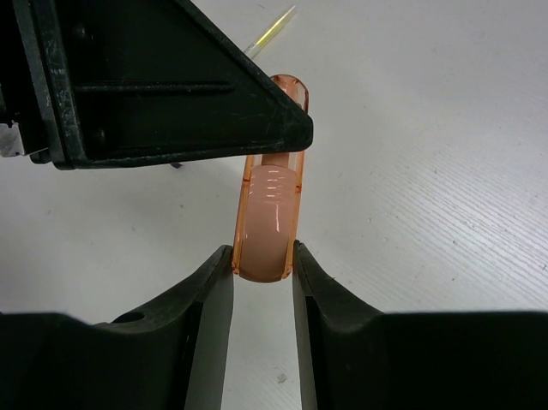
(1) Given pixel (341,30) and pixel (421,188), return the one closer to the camera.
Solution: Going with pixel (421,188).
(2) Work out how far pixel (149,94) is from the yellow pencil at (270,29).
Solution: Just about 0.260 m.
(3) What depth would a depth sensor at the camera report for the yellow pencil at (270,29)?
Solution: 0.331 m or so.
(4) Give me the range from the camera to pixel (356,123).
Solution: It's 0.292 m away.
(5) Using depth, how far is pixel (432,230) from pixel (499,289)?
Solution: About 0.061 m apart.
(6) Which is further off, pixel (21,175) or pixel (149,94)?
Solution: Pixel (21,175), I'd say.
(7) From the camera's point of view, is pixel (499,289) more than 0.3 m away? (Y/N)
Solution: N
(8) Quick one: depth of pixel (432,230)?
Solution: Roughly 0.261 m from the viewpoint.
